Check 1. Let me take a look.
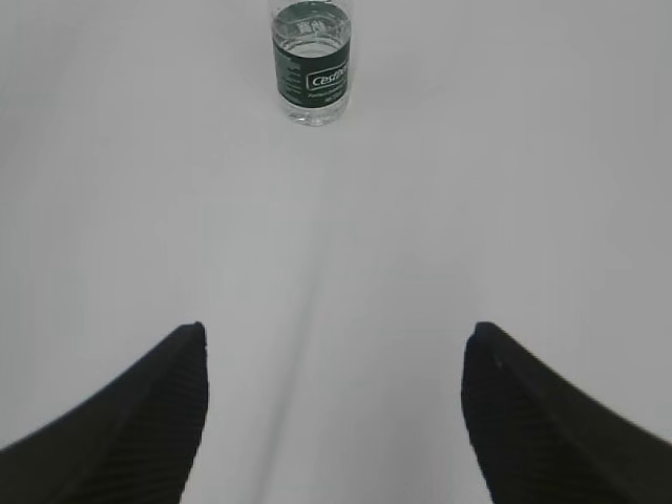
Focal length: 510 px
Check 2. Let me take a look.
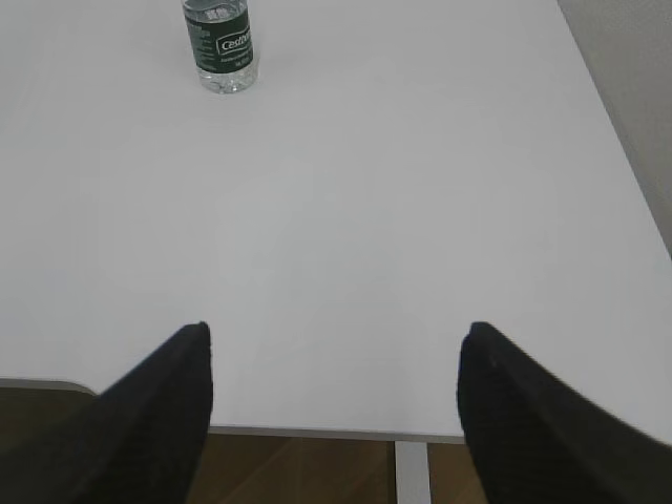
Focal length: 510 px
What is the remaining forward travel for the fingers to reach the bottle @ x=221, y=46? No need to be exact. Looks like 17 in.
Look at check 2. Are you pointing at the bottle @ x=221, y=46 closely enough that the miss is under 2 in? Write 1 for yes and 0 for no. 0
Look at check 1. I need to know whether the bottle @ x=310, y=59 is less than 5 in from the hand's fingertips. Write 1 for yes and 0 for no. 0
